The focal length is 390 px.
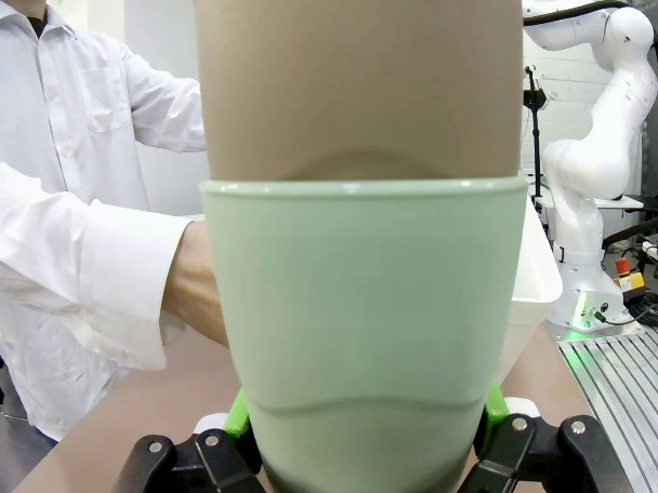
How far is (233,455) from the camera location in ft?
0.288

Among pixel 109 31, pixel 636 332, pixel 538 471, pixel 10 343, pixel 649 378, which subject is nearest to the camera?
pixel 538 471

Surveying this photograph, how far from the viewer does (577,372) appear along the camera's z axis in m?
0.595

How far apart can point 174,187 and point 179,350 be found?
1788 millimetres

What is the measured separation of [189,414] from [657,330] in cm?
93.5

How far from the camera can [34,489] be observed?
269mm

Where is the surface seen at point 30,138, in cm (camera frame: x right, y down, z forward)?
(-42.3, -15.6, 43.1)

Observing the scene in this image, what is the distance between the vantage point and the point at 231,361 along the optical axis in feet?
1.720

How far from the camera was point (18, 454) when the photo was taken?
4.240 ft

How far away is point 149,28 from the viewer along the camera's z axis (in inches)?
71.63

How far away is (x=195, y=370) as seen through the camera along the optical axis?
505 millimetres

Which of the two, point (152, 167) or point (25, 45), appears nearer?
point (25, 45)

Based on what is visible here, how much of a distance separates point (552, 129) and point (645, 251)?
2.481 m

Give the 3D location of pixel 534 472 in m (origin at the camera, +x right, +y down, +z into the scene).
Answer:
(0.055, 0.061, 0.083)

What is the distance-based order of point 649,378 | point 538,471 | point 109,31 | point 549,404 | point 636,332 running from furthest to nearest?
point 109,31
point 636,332
point 649,378
point 549,404
point 538,471

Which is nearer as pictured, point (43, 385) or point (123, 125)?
point (43, 385)

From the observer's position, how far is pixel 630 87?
568 mm

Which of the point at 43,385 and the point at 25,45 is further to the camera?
the point at 43,385

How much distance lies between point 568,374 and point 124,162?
744 mm

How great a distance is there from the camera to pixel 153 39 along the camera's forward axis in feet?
6.120

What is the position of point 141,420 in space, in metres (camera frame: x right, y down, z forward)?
(-0.224, 0.206, 0.399)

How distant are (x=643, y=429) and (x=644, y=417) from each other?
0.101 ft

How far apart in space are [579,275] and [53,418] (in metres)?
1.030
